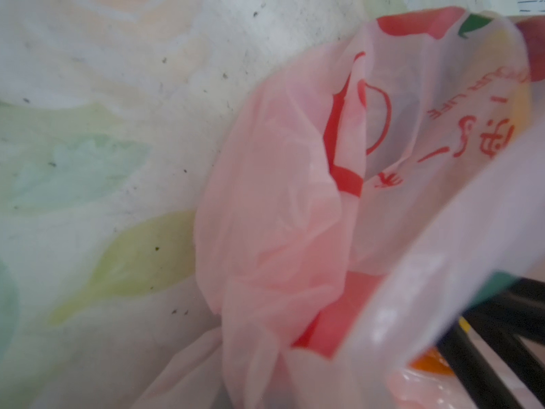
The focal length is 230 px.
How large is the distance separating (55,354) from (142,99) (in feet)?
0.27

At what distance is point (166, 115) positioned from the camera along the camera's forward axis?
0.279ft

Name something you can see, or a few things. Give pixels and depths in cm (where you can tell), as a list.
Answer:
- leaf-printed table (61,159): 6.8 cm
- crinkled pink plastic bag (277,219)

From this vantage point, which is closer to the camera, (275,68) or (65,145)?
(65,145)

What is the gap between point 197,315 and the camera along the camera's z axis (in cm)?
9.1

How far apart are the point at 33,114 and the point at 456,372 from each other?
0.544 feet

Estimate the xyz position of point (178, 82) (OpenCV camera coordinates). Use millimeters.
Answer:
(-37, -45, 88)

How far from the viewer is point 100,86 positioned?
74 millimetres

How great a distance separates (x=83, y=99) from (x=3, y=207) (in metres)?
0.04

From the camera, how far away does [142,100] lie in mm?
81

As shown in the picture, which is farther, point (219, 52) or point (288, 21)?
point (288, 21)

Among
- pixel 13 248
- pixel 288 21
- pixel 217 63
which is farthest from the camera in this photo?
pixel 288 21

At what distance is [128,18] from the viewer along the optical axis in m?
0.08

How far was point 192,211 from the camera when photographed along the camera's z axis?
0.09m

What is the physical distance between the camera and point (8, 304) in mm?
61

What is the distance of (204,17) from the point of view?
0.09 metres

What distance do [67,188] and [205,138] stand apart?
0.162 ft

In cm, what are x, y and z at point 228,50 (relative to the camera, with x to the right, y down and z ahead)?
(-2.0, -6.4, 9.9)
